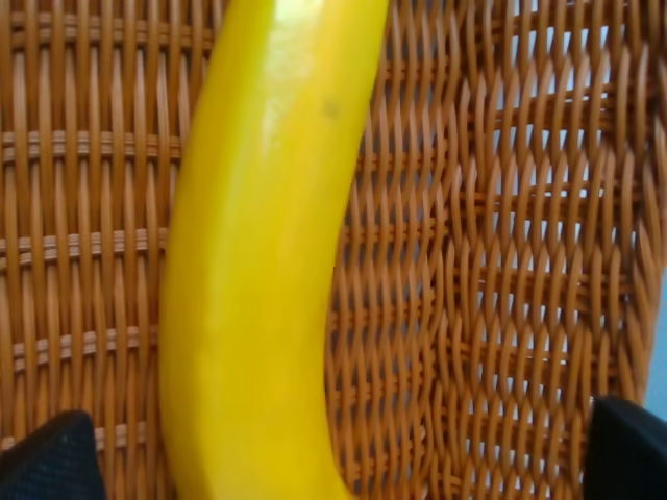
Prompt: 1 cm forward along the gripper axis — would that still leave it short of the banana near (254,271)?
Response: Yep

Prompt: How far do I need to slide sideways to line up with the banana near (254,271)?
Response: Left: 2.1 cm

